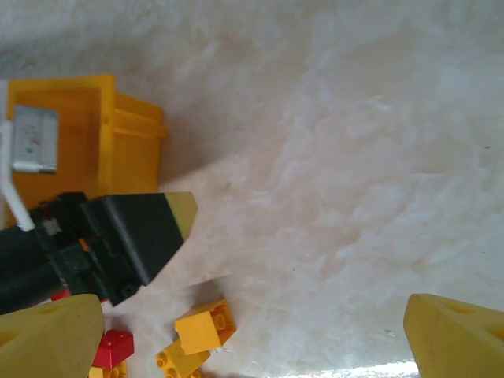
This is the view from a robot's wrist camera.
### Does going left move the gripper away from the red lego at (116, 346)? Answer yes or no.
No.

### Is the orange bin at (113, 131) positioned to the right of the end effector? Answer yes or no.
No.

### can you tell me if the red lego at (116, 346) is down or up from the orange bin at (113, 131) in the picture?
Down.

